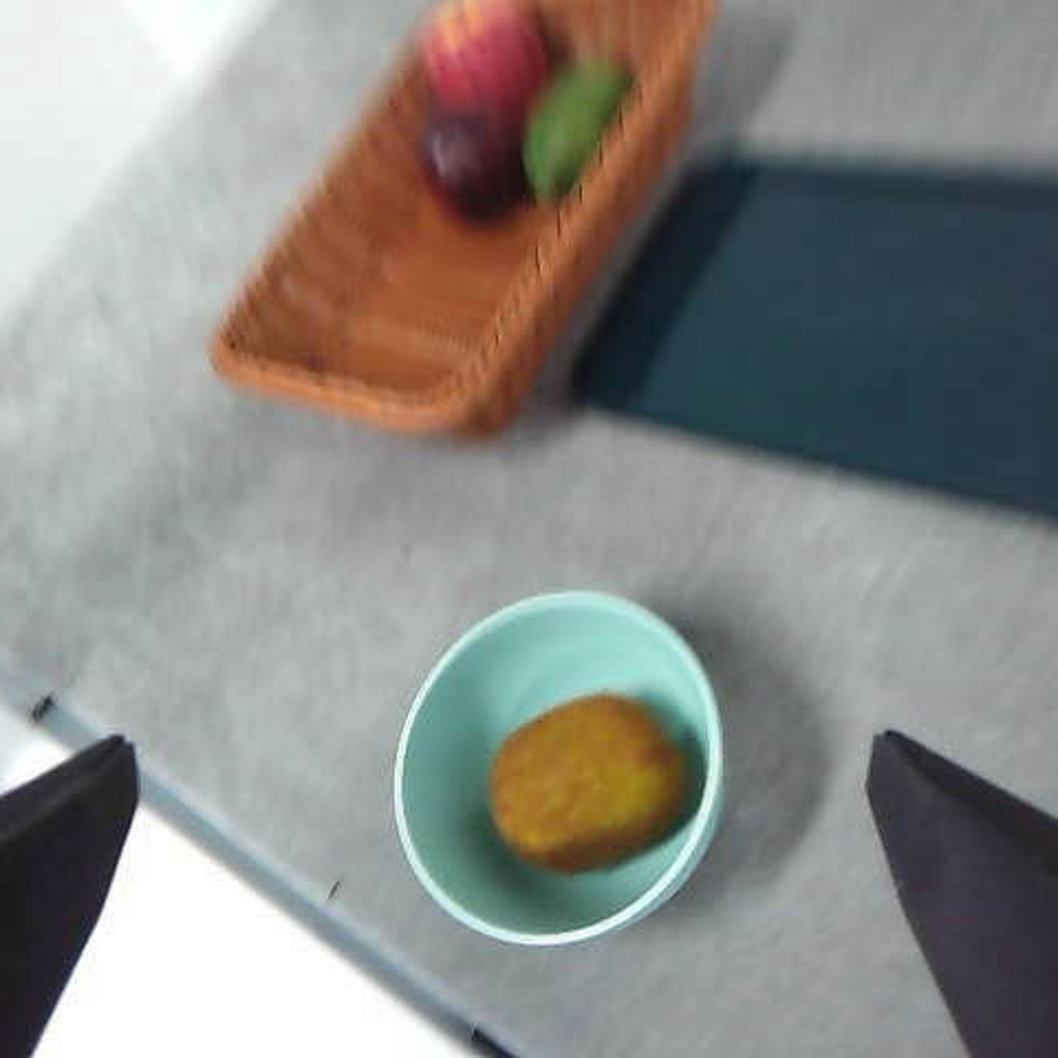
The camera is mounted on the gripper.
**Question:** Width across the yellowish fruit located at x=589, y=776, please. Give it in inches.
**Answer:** 2.7 inches wide.

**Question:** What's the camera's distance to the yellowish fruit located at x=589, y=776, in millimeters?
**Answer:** Roughly 338 millimeters from the viewpoint.

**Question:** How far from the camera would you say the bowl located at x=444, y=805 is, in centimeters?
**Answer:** Around 36.6 centimeters.

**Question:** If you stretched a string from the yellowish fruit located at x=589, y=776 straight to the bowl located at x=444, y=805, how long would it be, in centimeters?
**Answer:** The distance is about 6.1 centimeters.

